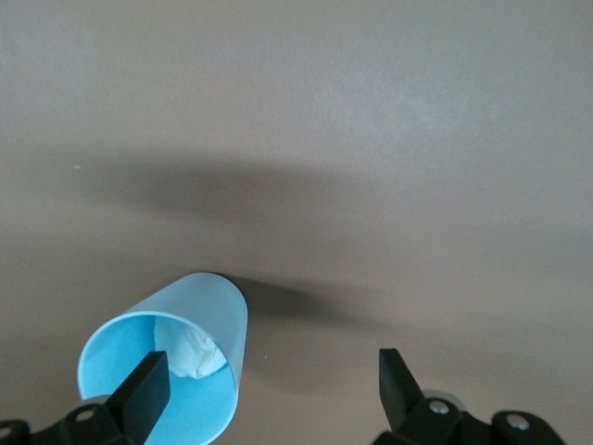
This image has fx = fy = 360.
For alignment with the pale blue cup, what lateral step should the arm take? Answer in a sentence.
It comes to 40 mm to the left.
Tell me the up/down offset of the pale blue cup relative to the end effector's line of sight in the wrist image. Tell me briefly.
A correction of 14 mm up.
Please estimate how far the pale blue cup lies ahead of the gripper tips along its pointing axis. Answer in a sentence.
That'd be 34 mm.
